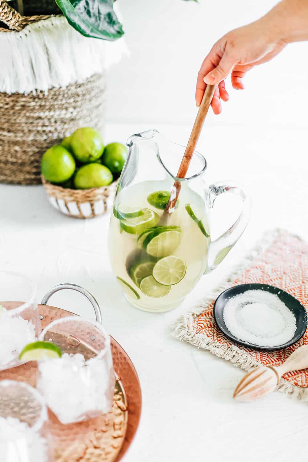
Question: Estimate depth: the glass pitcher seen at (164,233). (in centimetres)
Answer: Approximately 86.2 centimetres.

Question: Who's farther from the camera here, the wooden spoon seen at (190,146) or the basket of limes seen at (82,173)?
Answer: The basket of limes.

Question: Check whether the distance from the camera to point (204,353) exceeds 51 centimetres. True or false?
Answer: True.

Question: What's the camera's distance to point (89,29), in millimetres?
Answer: Approximately 1015 millimetres.

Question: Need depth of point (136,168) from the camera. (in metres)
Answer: Approximately 0.906 metres.

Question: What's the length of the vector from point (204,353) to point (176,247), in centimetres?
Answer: Approximately 14.7 centimetres.

